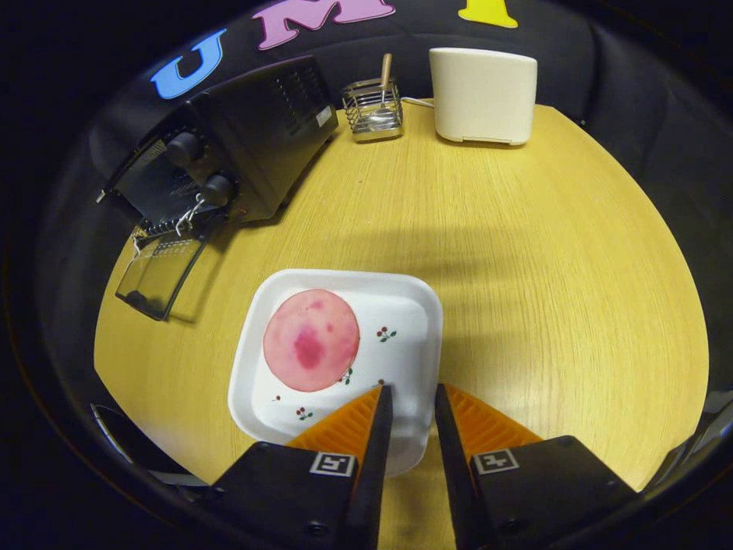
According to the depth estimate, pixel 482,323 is 16.3 centimeters from the camera.
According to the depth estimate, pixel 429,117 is 33.6 centimeters from the camera.
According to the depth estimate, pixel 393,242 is 21.9 centimeters from the camera.
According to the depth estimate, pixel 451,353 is 16.0 centimeters from the camera.
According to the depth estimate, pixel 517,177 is 22.2 centimeters from the camera.
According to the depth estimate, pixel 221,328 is 23.2 centimeters from the camera.
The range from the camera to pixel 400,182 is 25.8 centimeters.
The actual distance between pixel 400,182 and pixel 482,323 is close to 18.6 centimeters.
